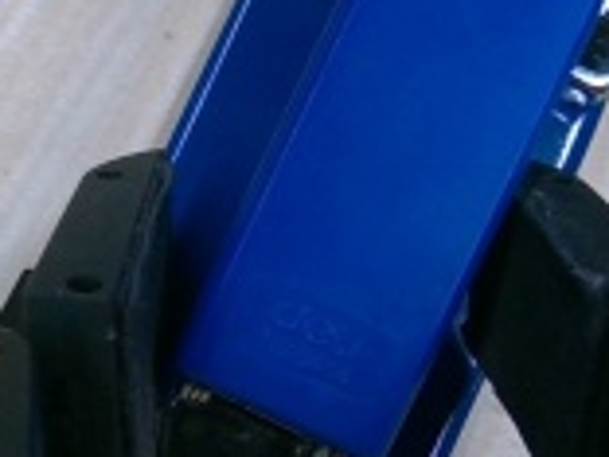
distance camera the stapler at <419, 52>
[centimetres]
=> Around 8.7 cm
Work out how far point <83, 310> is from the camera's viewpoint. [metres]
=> Around 0.072 m
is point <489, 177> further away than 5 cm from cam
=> Yes
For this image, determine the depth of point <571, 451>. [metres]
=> Around 0.080 m
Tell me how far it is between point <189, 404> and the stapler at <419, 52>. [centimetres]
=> Around 4.5 cm
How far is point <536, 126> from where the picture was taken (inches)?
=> Around 3.4 in
